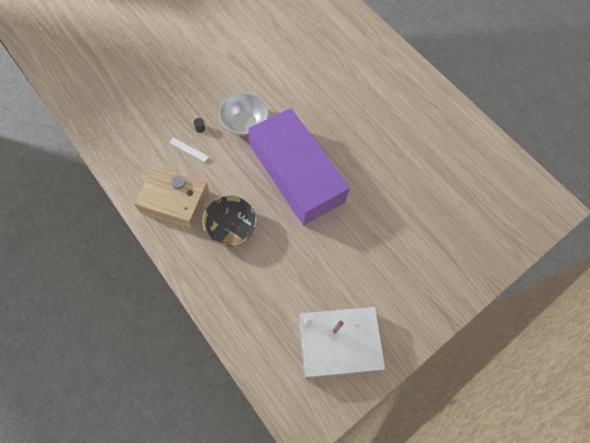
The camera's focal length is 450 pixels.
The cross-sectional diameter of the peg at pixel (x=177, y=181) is 2.5 centimetres.
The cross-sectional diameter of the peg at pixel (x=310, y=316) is 1.3 centimetres.
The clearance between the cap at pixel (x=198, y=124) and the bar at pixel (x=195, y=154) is 4.0 centimetres.
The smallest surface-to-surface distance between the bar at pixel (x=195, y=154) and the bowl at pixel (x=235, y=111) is 6.8 centimetres.
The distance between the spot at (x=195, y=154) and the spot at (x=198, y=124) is 6.5 centimetres.
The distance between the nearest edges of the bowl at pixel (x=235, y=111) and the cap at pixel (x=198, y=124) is 3.3 centimetres.
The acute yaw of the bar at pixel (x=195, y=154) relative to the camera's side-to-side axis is 30 deg.
